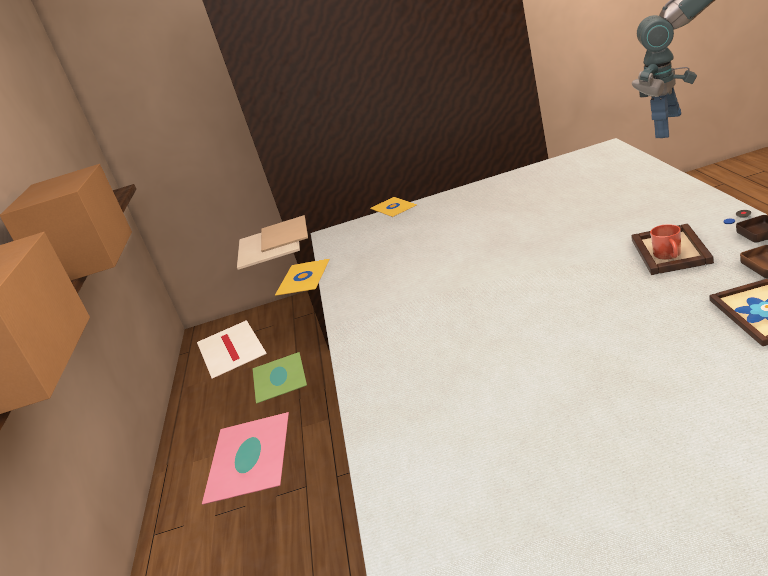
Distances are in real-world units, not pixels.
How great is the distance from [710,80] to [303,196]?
248.8 cm

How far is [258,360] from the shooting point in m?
3.548

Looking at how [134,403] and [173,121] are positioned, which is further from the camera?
[173,121]

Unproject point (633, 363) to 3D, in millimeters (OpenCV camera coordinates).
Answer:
(559, 169, 1558)

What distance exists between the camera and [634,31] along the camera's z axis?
3763 millimetres

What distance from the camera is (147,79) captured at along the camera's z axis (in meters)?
3.492

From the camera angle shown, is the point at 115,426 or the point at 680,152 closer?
the point at 115,426

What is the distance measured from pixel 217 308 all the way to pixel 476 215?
6.805ft

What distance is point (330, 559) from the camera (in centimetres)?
228.1

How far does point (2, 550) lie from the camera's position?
1801 mm

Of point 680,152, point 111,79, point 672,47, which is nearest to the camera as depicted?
point 111,79

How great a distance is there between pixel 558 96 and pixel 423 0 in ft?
4.281

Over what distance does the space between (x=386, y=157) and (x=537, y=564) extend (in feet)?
7.197

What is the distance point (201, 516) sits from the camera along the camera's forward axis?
2.630 meters

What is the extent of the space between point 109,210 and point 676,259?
6.153ft

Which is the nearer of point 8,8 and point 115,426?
point 115,426

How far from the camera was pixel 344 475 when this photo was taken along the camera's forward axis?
8.592 ft

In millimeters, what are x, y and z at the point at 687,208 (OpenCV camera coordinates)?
(931, -244, 2134)

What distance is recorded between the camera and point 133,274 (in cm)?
349.7

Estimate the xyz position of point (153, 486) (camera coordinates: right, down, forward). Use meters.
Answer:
(-0.950, 0.818, 2.868)

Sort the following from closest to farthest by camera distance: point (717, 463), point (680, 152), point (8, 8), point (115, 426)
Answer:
point (717, 463) → point (115, 426) → point (8, 8) → point (680, 152)

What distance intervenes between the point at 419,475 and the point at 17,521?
1.203 metres

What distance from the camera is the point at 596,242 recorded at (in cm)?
209.8
